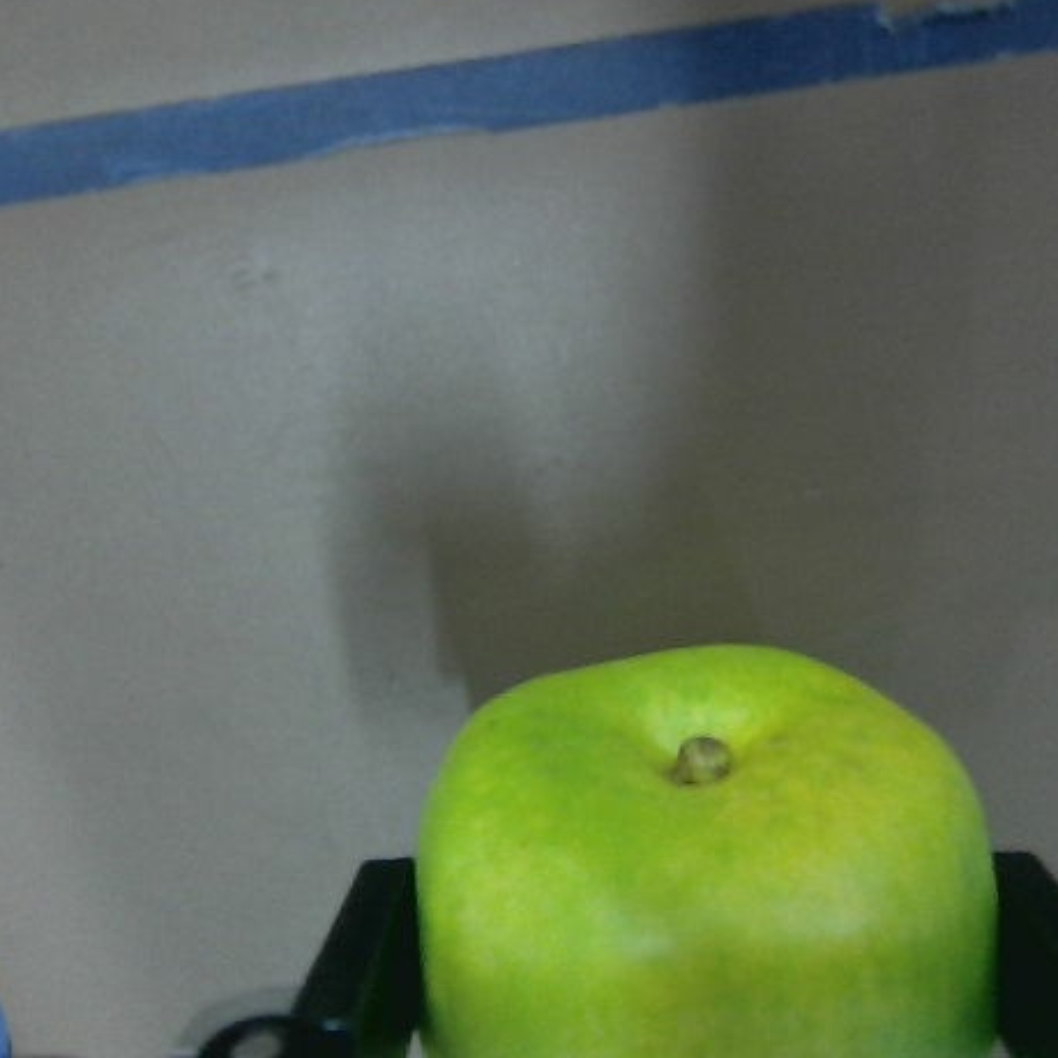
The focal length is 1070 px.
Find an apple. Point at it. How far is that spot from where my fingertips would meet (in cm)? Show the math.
Where the fingertips would meet: pixel (693, 892), depth ~ 16.0 cm
Apple: pixel (713, 851), depth ~ 12.1 cm
Forward = object depth - fingertip depth = 12.1 - 16.0 = -3.9 cm
Right of the fingertips ~ -0.1 cm
Down from the fingertips ~ -1.9 cm
Total distance = sqrt(forward**2 + right**2 + down**2) = sqrt((-3.9)**2 + (-0.1)**2 + (-1.9)**2) = 4.3 cm
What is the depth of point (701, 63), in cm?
14.7
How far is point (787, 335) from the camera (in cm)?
16.0
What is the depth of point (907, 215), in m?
0.155
